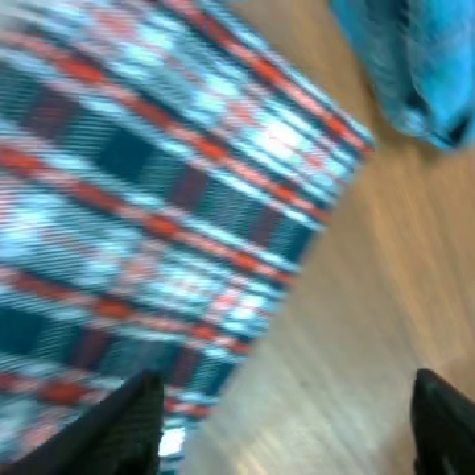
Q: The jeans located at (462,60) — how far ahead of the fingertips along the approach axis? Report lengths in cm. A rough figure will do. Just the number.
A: 15
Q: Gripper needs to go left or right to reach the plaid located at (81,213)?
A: left
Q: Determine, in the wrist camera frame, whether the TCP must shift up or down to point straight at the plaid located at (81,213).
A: up
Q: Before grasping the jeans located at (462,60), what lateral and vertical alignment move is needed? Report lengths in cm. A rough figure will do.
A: right by 8 / up by 6
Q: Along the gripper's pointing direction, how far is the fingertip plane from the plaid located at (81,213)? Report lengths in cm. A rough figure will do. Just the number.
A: 7
